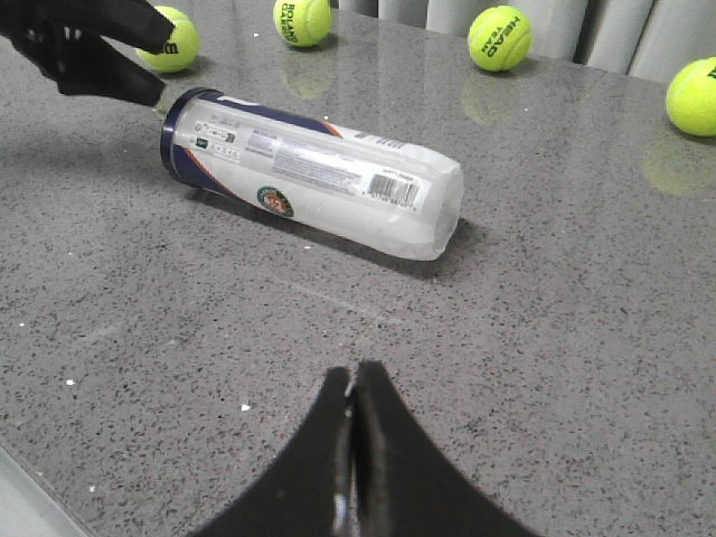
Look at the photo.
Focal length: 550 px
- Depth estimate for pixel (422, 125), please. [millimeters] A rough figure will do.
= 523
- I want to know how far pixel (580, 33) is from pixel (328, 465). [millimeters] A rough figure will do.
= 676
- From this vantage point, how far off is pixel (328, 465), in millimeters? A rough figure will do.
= 76
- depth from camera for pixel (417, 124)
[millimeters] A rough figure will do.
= 525
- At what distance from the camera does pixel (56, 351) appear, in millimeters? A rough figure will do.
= 324
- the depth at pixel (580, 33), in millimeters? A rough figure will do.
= 633
